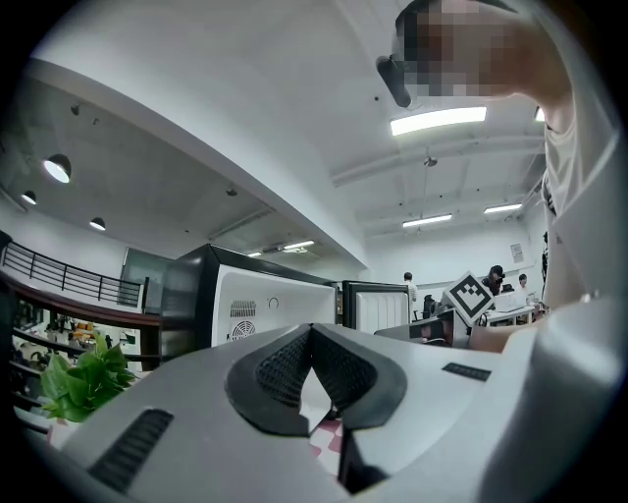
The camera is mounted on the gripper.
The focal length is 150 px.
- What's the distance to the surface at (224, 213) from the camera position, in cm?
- It's roughly 322.7 centimeters from the lens.
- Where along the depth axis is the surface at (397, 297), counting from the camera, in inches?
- 22.8 inches, roughly.
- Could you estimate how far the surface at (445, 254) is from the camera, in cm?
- About 359.4 centimeters from the camera.
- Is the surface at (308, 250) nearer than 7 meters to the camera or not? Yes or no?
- yes
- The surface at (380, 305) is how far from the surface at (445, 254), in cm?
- The distance is about 493.2 centimeters.
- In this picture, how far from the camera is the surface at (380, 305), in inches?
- I'd estimate 20.3 inches.
